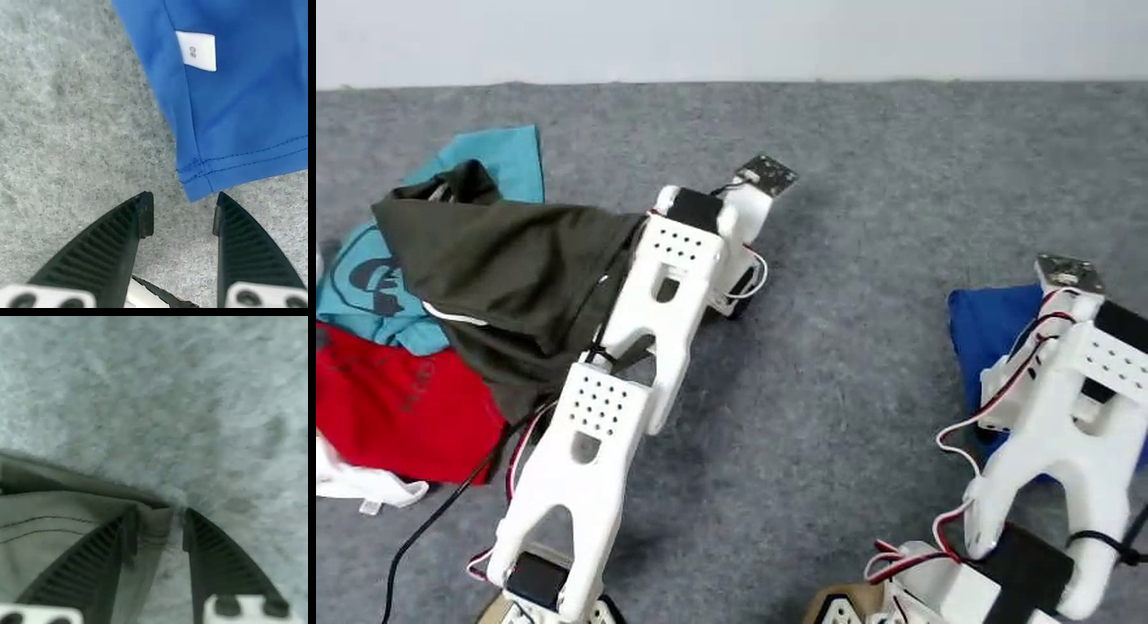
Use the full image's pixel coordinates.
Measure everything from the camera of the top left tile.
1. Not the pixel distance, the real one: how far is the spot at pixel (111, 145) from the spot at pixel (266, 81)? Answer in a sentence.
Measured in 3D, the distance from the spot at pixel (111, 145) to the spot at pixel (266, 81) is 3.7in.
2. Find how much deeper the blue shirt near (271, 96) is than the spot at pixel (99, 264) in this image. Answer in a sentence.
The depth offset of the blue shirt near (271, 96) relative to the spot at pixel (99, 264) is 1.4in.
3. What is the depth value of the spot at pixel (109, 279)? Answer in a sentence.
The spot at pixel (109, 279) appears at a camera distance of 3.4in.
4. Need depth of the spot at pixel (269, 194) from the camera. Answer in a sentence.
The estimated depth of the spot at pixel (269, 194) from the camera is 7.1in.
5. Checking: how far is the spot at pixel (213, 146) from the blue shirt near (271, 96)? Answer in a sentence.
Taking depth into account, the spot at pixel (213, 146) and the blue shirt near (271, 96) are 1.4in apart.
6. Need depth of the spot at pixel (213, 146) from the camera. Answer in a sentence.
Along the camera's viewing axis, the spot at pixel (213, 146) is 5.5in out.
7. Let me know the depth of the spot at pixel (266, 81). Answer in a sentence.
In camera coordinates, the spot at pixel (266, 81) has a depth of 4.9in.
